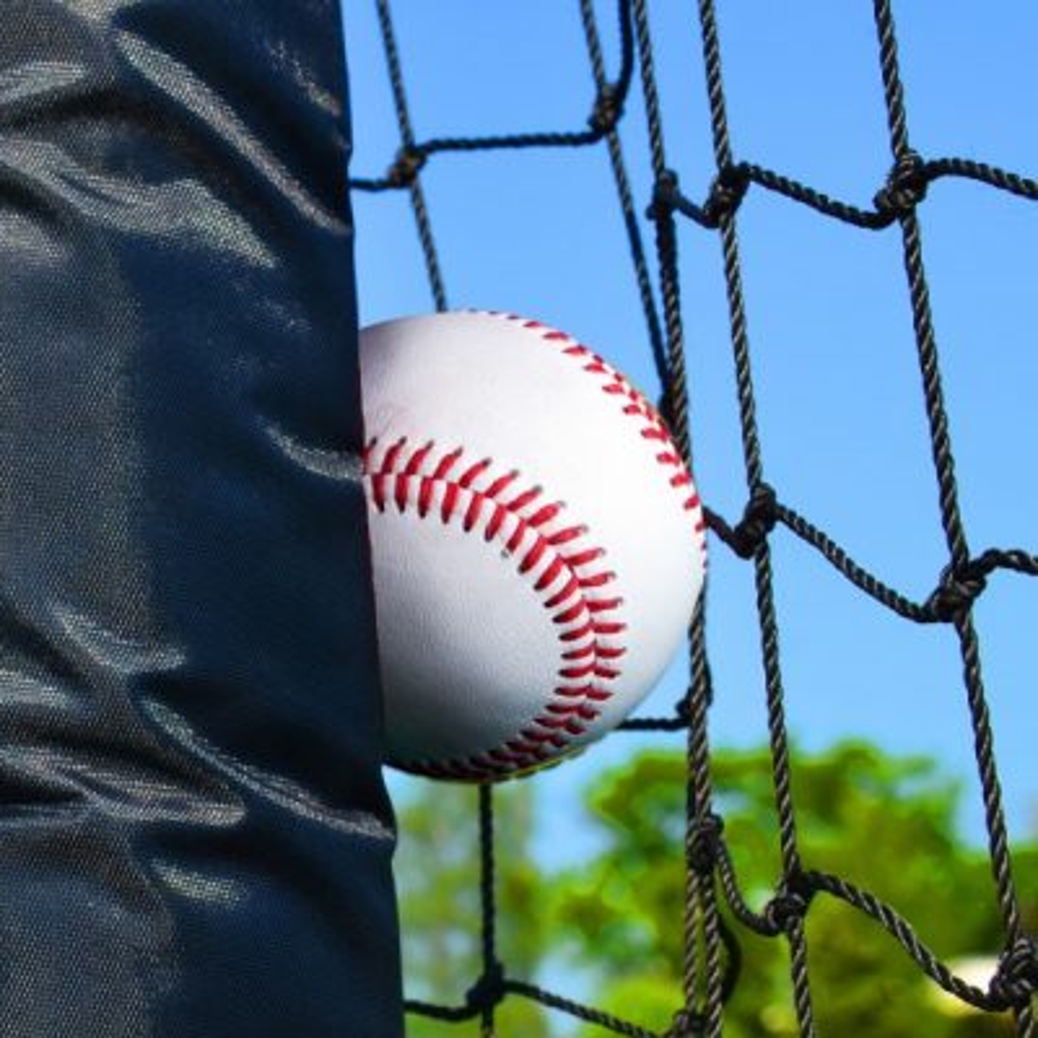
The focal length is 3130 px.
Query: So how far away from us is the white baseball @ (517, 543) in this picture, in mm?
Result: ~485 mm
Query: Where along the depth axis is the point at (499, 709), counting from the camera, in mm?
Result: ~493 mm
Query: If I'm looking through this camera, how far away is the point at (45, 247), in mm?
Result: ~441 mm
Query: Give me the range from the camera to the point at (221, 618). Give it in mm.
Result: ~435 mm
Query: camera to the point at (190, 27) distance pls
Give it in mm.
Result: ~449 mm
